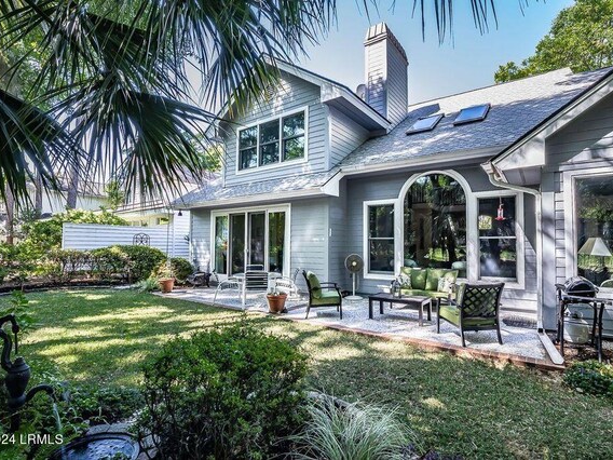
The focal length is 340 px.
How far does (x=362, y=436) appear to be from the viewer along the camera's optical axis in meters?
2.01

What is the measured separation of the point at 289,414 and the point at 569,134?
235 inches

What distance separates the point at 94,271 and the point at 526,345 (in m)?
12.4

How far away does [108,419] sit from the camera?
8.89ft

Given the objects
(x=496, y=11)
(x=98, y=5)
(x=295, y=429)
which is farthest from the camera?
(x=98, y=5)

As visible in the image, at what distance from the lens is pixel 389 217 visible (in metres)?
8.74

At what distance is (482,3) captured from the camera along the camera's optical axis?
1553 mm

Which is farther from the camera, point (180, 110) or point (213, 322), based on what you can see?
point (213, 322)

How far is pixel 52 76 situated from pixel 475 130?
818 cm

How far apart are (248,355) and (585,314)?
18.0 ft

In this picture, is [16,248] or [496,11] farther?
[16,248]

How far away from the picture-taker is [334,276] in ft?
29.5

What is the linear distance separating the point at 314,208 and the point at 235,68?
6051mm

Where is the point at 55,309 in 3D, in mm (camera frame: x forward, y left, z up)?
(7570, 5443, -1725)

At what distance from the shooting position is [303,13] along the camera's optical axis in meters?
2.35

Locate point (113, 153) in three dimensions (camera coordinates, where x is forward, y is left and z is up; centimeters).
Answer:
(303, 168, 67)

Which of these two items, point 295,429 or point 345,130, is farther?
point 345,130

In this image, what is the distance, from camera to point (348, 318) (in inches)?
265

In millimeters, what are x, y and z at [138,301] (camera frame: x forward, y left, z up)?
(8547, 4142, -1777)

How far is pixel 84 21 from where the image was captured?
2845mm

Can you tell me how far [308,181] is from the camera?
9.00 m

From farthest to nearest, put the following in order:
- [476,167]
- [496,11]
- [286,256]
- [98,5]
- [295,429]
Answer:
[286,256]
[476,167]
[98,5]
[295,429]
[496,11]

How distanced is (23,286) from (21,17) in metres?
10.4
